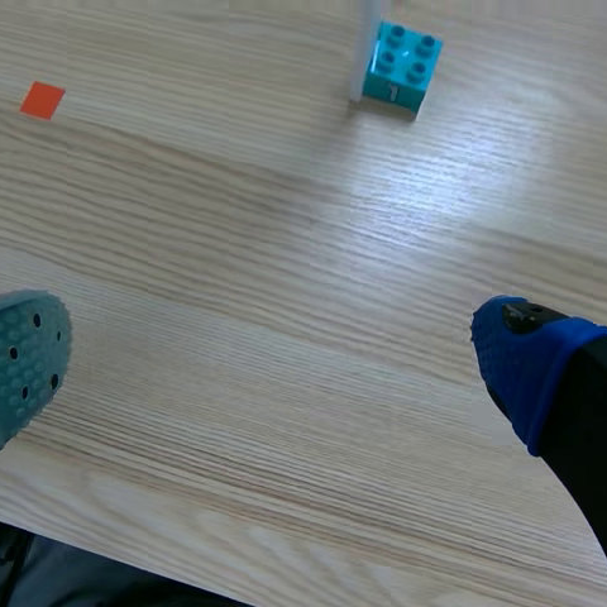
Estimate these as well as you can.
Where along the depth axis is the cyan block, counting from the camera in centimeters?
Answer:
25.7 centimeters
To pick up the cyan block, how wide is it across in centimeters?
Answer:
3.2 centimeters
